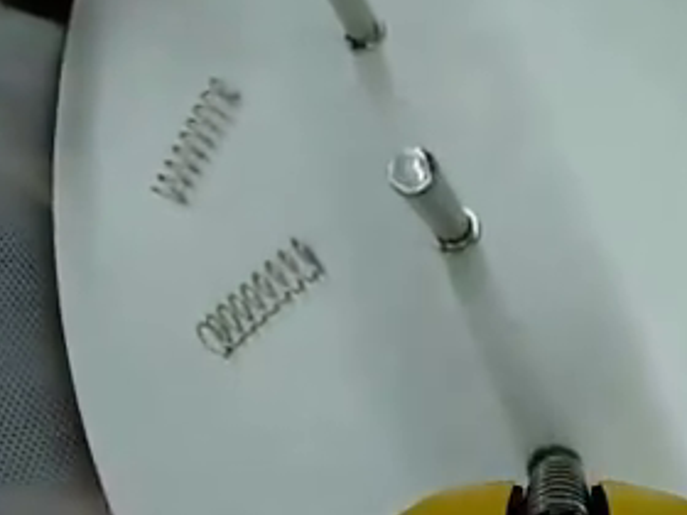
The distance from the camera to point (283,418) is 177 millimetres.
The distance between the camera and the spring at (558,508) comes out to 98 millimetres.
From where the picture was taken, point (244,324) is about 189 millimetres away.
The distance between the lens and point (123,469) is 202 millimetres.
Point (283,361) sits 181 millimetres from the camera.
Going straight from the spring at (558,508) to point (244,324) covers 126 millimetres.
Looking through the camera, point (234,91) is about 216 millimetres away.
